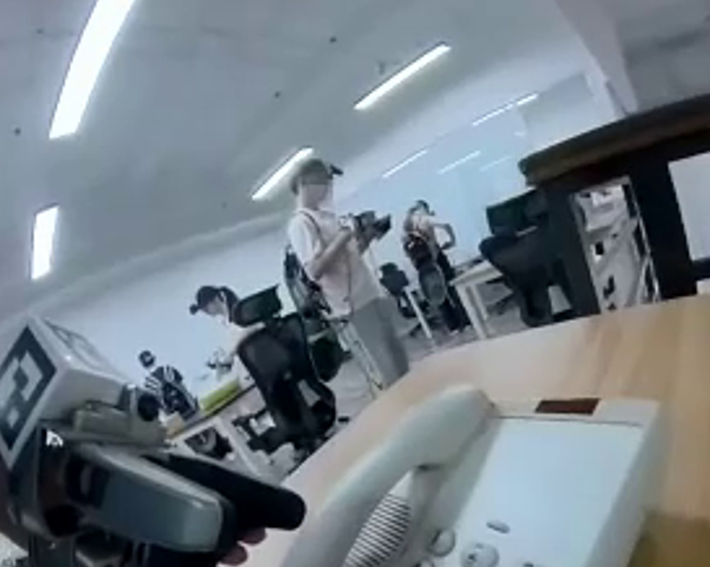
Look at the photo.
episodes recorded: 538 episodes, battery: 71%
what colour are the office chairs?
the office chairs are black.
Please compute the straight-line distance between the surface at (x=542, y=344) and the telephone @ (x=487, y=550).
43.3 cm or so.
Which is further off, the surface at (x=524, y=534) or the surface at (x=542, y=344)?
The surface at (x=542, y=344) is farther.
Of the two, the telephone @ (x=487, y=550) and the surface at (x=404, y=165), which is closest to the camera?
The telephone @ (x=487, y=550) is closer to the camera.
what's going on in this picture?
it's a tilted view of a bright office with several people at or near desks, with a gripper and a desk phone up close.
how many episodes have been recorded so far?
538 episodes
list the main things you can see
telephone, gripper, desks, office chairs, people, ceiling lights
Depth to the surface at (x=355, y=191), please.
I'd say 597.1 cm.
